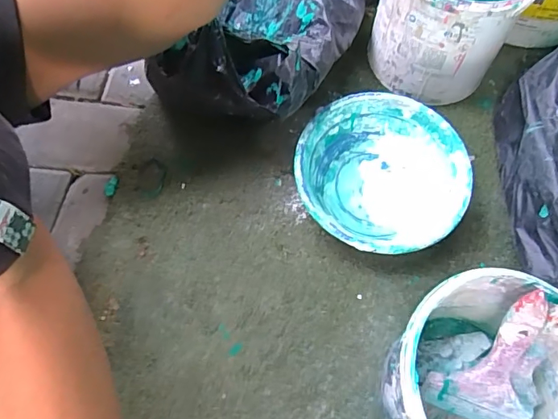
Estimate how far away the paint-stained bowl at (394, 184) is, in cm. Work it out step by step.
Edge pixels: (293, 174), (473, 174)
Physical size ≈ 21.7 cm
Apparent size = 473 − 293 = 180 px
Focal length ≈ 470 px
Depth = focal length × physical size ÷ apparent size = 470 × 21.7 ÷ 180 = 56.7 cm
